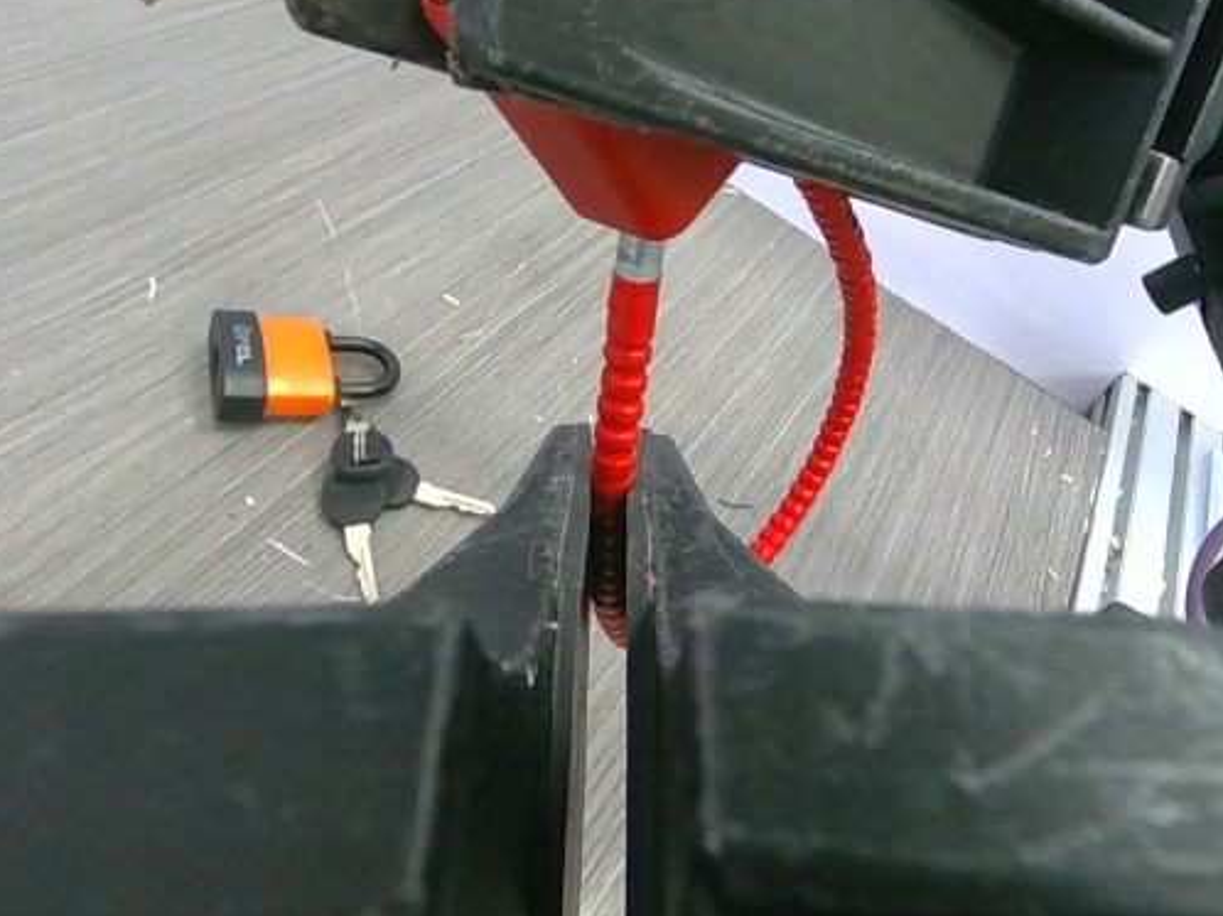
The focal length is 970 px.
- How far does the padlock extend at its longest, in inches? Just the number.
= 2.9
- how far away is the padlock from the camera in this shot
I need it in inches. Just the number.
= 14.2
